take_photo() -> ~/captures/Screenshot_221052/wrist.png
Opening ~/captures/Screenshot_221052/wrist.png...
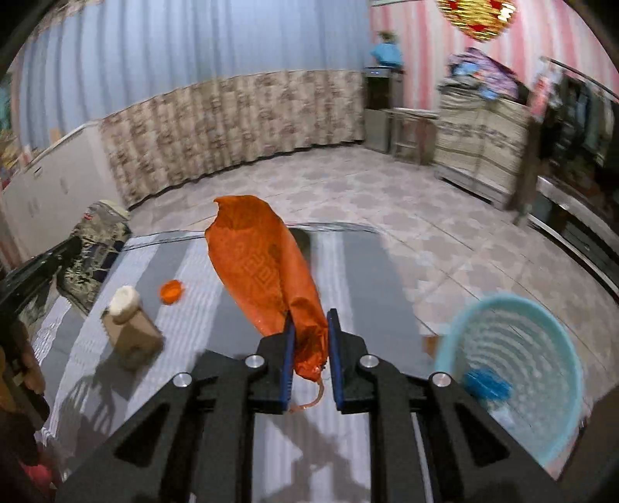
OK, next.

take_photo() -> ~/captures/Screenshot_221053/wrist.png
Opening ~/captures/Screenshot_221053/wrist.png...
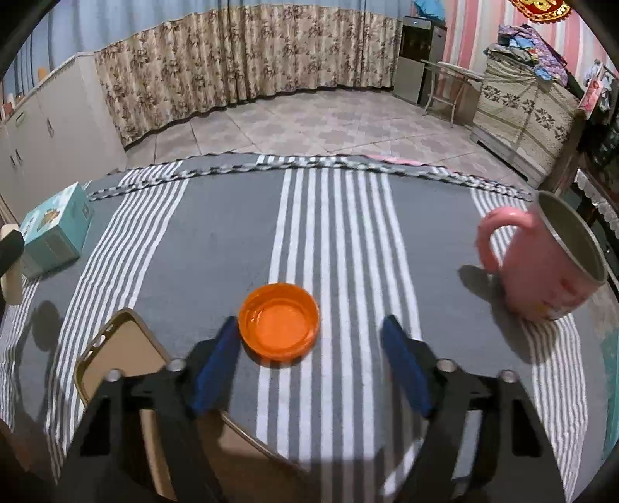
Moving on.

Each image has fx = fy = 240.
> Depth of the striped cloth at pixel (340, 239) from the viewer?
6.2 inches
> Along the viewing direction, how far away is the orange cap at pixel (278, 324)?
4.7 inches
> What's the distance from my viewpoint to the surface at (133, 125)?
50.7 inches
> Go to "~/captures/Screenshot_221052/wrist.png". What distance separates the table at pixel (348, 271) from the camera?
13.2 inches
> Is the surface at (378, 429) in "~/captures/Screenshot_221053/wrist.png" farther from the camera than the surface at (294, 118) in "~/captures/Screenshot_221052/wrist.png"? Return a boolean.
false
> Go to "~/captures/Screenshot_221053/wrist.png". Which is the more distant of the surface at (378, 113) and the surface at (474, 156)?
the surface at (378, 113)
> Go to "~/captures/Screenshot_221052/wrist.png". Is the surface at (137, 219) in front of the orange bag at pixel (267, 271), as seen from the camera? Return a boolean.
false
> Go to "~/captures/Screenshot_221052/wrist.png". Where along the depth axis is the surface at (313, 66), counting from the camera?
76.7 inches
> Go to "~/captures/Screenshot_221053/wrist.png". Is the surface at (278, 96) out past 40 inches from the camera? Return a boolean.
true
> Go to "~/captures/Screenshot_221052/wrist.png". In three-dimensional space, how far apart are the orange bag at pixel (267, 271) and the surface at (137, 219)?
80.9 inches
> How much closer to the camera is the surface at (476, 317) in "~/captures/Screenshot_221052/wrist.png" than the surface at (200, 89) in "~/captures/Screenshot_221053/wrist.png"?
46.5 inches
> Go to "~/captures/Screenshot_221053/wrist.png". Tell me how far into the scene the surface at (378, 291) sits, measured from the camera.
5.3 inches
